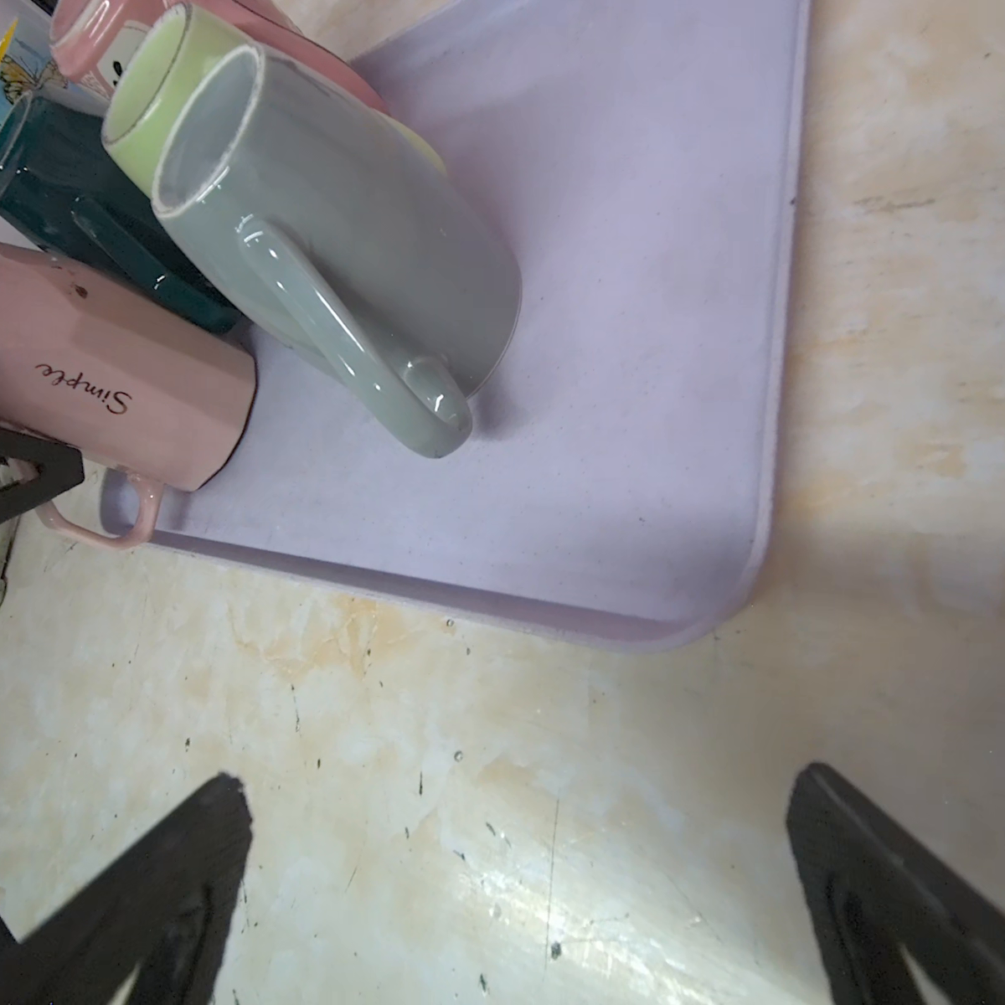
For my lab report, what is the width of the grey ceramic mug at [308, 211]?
2.7 inches.
